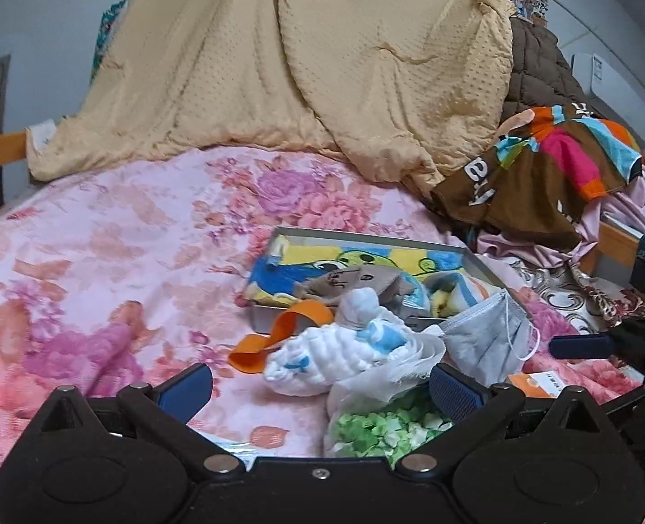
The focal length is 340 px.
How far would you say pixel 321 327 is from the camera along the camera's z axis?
246 millimetres

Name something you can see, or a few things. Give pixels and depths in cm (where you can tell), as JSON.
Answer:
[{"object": "colourful garment", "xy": [557, 163], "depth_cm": 52.0}, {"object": "yellow quilt", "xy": [295, 64], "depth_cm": 79.1}, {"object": "grey face mask", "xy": [488, 334], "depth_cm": 30.5}, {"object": "white-and-blue bundled cloth", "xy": [330, 358], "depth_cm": 23.7}, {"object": "pink floral sheet", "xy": [91, 267], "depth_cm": 29.2}, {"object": "grey-brown plush toy", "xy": [353, 281]}]

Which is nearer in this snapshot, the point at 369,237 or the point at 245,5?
the point at 369,237

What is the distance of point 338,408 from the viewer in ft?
0.731

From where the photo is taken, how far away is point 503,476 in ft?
0.156

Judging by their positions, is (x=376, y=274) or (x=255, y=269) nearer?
(x=376, y=274)

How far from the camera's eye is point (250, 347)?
29.1 cm

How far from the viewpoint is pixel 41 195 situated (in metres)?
0.341

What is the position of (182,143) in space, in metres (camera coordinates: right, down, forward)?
(-0.296, -0.256, 0.645)

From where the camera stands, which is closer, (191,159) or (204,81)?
(191,159)

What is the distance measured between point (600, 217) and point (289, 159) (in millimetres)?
660

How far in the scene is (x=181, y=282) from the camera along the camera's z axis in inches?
15.00

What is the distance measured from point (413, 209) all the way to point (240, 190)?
1.188 feet

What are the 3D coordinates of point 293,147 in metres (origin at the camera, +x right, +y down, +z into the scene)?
(-0.063, -0.251, 0.711)

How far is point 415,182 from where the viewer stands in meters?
0.730

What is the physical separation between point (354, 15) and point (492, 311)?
3.265 feet

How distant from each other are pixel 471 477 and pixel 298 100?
34.27 inches

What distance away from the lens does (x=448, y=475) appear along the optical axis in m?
0.054
